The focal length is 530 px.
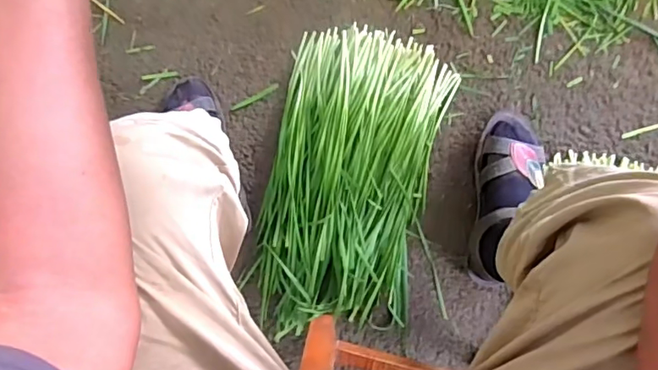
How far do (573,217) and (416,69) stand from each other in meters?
0.371

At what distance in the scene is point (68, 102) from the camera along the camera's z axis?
0.870 feet

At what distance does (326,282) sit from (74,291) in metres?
0.495

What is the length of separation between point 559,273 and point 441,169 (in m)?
0.387

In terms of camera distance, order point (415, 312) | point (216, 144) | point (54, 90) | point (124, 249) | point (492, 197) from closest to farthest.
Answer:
1. point (54, 90)
2. point (124, 249)
3. point (216, 144)
4. point (492, 197)
5. point (415, 312)

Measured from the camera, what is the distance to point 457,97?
0.757 m

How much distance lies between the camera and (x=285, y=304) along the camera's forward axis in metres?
0.754

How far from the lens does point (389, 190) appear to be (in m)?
0.730

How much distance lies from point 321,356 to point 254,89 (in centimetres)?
39.0

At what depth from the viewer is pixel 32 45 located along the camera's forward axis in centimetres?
25.7

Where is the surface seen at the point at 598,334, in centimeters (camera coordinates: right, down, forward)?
(16.9, 9.4, 33.1)

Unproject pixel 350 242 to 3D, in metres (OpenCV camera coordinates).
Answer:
(0.030, 0.080, 0.729)

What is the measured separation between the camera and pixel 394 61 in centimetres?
71.4

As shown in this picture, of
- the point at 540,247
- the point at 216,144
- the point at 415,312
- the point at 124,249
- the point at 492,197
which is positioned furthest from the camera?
the point at 415,312

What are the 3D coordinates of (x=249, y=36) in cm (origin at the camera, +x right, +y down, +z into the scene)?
(-11.5, -21.6, 76.7)

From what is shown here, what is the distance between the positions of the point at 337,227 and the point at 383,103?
180mm

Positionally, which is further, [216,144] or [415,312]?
[415,312]

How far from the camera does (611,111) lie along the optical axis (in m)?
0.741

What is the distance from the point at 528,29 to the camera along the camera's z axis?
0.745m

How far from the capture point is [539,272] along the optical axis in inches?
15.80

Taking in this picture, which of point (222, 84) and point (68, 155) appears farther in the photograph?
point (222, 84)

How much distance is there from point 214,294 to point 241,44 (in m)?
0.500

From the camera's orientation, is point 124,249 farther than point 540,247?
No
